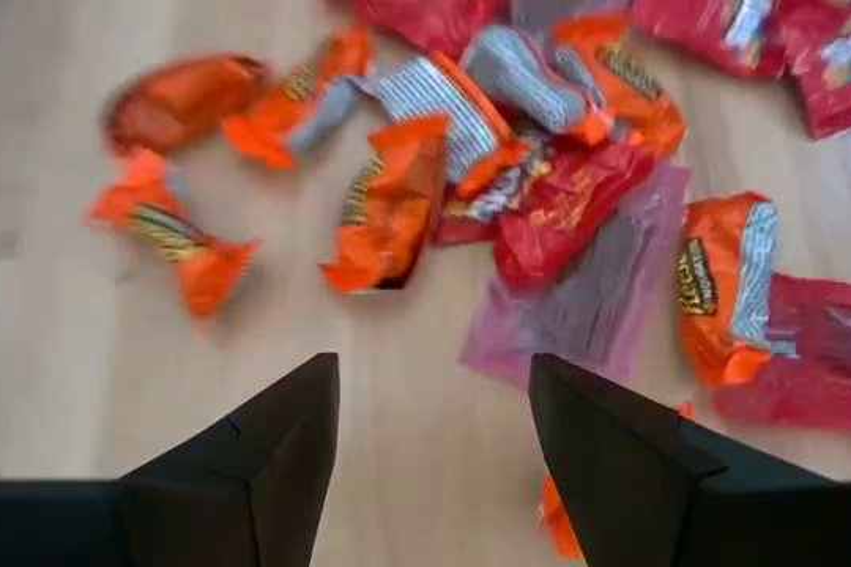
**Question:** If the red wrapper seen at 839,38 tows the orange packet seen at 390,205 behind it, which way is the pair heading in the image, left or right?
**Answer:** Right.

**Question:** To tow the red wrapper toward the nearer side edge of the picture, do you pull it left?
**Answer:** No.

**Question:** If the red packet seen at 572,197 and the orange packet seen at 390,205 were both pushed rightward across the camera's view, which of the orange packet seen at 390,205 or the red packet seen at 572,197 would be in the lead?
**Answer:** The red packet.

